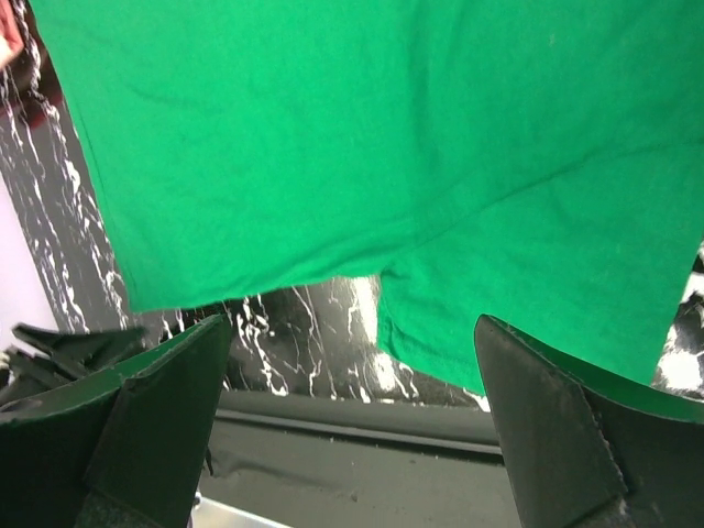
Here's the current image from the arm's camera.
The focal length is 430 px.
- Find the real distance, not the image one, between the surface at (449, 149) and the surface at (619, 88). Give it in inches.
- Approximately 3.7 in.
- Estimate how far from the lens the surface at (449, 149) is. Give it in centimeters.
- Its depth is about 26.7 cm.
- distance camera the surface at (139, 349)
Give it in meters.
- I'd estimate 0.483 m.
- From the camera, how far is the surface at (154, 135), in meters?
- The camera is 0.430 m from the surface at (154, 135).
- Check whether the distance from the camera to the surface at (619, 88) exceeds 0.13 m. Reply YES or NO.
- YES
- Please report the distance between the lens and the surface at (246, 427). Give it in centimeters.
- About 47.6 cm from the camera.
